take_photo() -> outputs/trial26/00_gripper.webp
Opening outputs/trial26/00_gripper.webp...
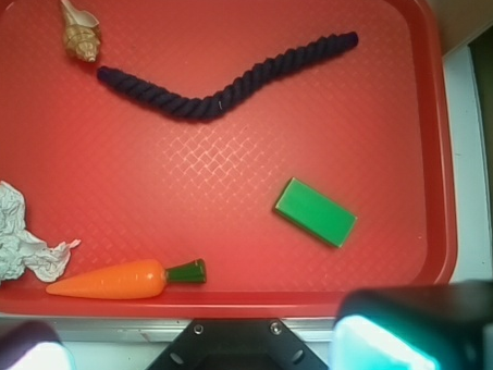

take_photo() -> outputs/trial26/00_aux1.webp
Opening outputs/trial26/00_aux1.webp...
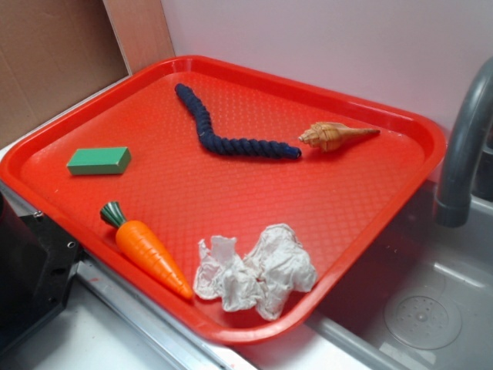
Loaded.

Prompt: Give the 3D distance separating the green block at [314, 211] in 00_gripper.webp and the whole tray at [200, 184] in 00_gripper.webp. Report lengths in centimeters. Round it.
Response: 9 centimeters

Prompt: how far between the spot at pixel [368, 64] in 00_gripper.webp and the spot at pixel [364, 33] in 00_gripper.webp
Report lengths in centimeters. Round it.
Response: 3 centimeters

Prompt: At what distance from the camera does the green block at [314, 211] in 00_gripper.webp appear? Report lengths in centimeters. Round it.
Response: 29 centimeters

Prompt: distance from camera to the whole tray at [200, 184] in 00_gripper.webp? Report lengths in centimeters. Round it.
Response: 29 centimeters

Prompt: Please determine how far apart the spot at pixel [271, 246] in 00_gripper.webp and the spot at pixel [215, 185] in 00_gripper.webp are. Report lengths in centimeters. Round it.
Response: 7 centimeters

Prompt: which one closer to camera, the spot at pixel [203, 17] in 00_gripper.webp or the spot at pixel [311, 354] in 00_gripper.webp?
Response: the spot at pixel [311, 354] in 00_gripper.webp

